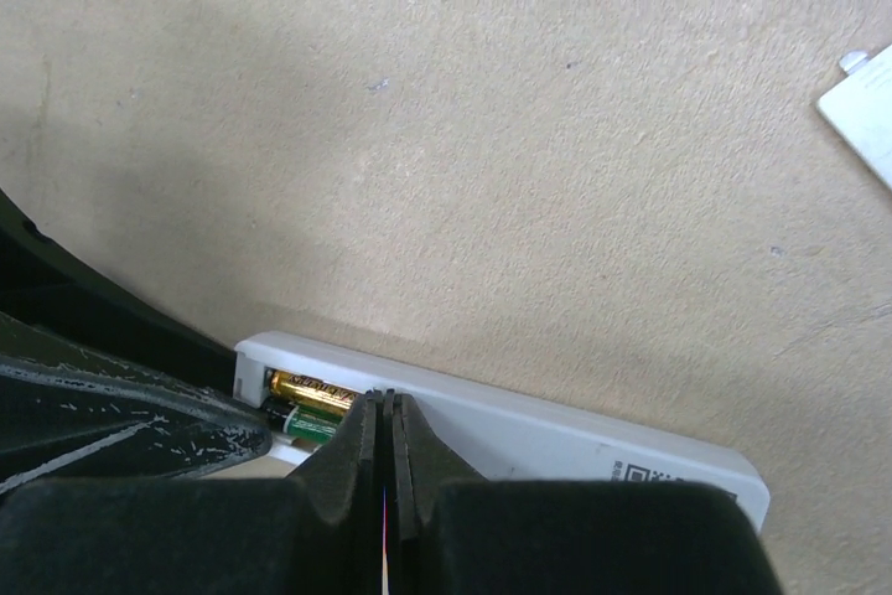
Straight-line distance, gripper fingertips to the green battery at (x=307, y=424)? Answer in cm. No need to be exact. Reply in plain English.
About 3 centimetres from the green battery at (x=307, y=424).

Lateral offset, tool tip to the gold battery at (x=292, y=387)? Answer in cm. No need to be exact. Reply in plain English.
Around 3 centimetres to the left.

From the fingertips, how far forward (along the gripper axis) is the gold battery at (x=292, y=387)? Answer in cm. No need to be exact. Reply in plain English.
The gold battery at (x=292, y=387) is 1 centimetre ahead.

